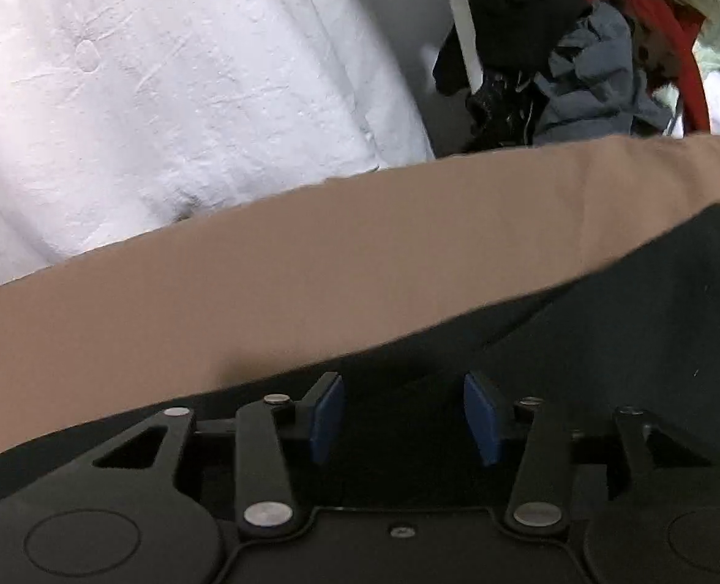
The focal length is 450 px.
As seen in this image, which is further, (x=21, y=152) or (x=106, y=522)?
(x=21, y=152)

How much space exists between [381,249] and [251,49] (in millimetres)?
292

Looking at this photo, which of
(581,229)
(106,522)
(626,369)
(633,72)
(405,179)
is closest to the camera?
(106,522)

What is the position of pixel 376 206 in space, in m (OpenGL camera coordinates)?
(0.010, 0.056, -0.297)

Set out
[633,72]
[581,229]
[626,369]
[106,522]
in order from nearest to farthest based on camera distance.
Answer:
[106,522] → [626,369] → [581,229] → [633,72]

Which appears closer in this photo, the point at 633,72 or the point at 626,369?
the point at 626,369

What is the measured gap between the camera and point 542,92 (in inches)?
20.76

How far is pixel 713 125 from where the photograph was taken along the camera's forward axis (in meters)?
0.442

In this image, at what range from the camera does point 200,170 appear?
19.48 inches

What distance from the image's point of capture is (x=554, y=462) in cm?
7.0

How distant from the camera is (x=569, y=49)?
1.537 ft

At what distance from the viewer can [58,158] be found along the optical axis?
1.534ft

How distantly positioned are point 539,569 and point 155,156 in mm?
546

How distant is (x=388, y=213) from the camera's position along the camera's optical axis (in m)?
0.288

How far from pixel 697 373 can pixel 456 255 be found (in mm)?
140

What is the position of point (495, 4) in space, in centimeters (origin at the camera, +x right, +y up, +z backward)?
(16.6, 37.0, -48.5)

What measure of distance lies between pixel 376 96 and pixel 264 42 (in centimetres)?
19.7

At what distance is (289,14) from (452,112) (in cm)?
33.0

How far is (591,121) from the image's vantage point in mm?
482

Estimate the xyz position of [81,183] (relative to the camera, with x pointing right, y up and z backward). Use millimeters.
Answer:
(-354, 134, -489)

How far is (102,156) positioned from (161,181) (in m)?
0.086

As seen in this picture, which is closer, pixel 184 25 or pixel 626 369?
pixel 626 369

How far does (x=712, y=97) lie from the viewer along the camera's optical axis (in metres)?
0.436
